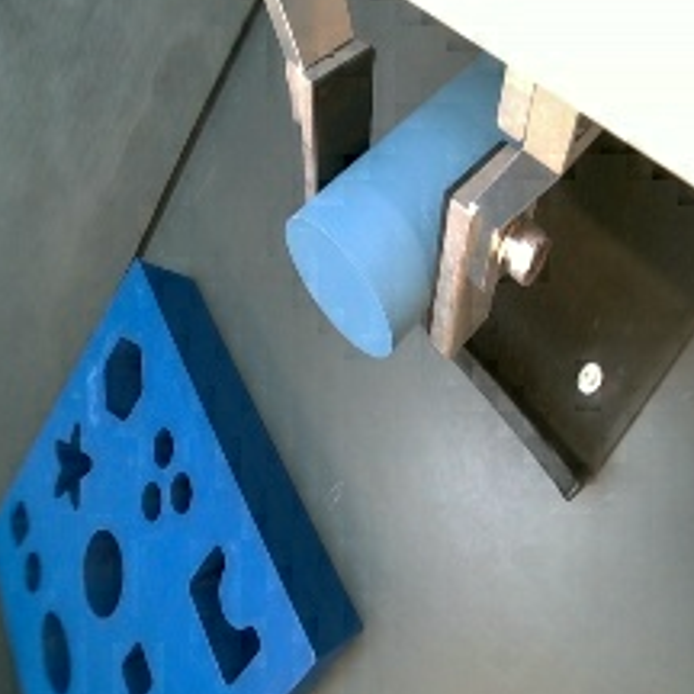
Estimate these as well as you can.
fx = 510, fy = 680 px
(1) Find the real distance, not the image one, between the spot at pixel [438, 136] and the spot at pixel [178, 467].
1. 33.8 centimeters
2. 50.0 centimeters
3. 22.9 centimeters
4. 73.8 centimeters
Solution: 3.
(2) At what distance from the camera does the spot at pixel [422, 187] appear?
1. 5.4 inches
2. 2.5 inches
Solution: 1.
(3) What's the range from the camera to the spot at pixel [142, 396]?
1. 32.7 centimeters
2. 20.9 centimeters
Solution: 1.
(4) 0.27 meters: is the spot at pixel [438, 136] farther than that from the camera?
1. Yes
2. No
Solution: 2.
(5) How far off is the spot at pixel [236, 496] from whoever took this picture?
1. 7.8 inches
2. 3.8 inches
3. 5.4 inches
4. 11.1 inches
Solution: 4.
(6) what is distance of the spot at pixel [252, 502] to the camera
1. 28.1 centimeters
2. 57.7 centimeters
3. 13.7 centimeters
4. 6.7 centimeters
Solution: 1.
